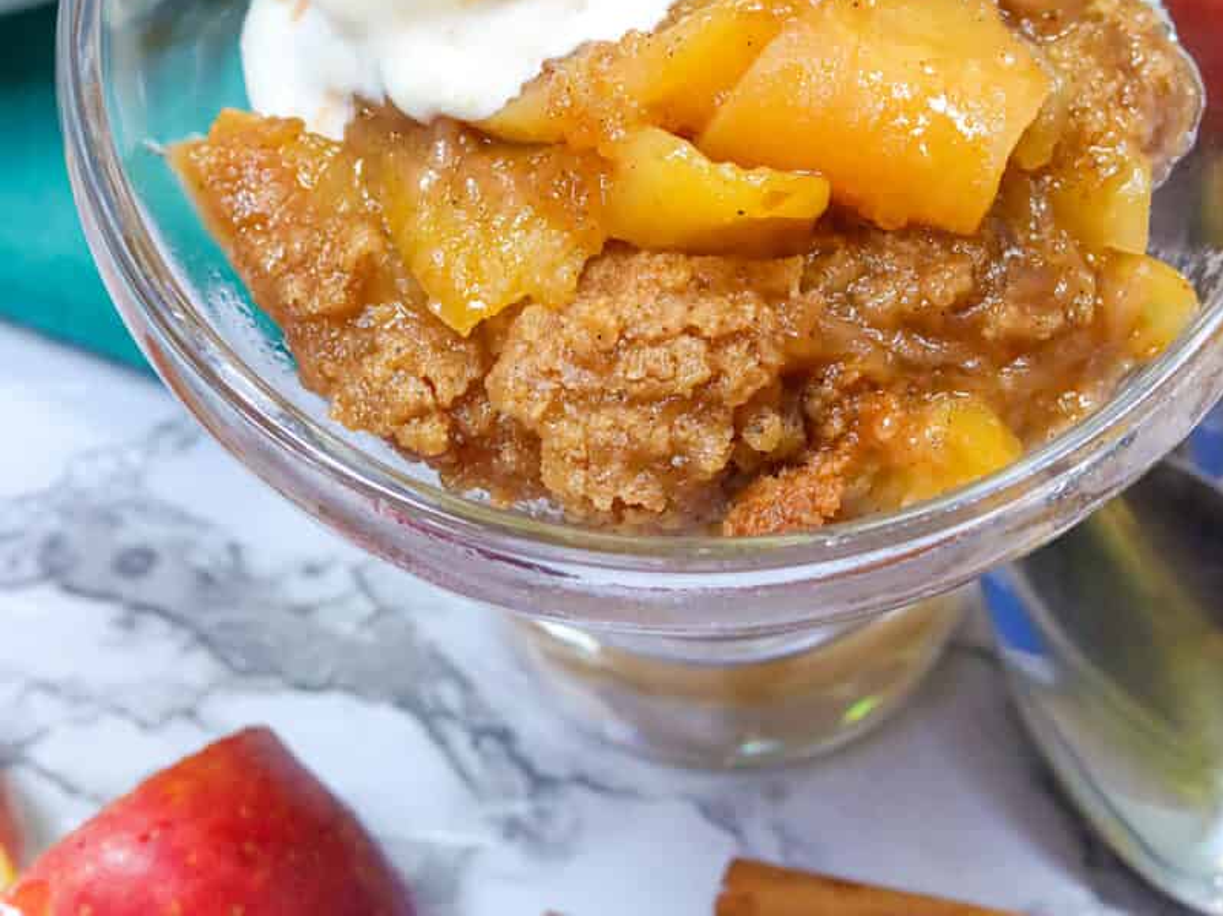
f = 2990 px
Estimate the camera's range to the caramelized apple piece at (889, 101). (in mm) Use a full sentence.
The range from the camera to the caramelized apple piece at (889, 101) is 243 millimetres.

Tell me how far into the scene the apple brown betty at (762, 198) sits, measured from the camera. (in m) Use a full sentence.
Measured from the camera, the apple brown betty at (762, 198) is 0.241 metres away.

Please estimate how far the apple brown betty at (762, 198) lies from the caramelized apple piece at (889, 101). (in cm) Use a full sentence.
The estimated distance from the caramelized apple piece at (889, 101) to the apple brown betty at (762, 198) is 1.3 centimetres.

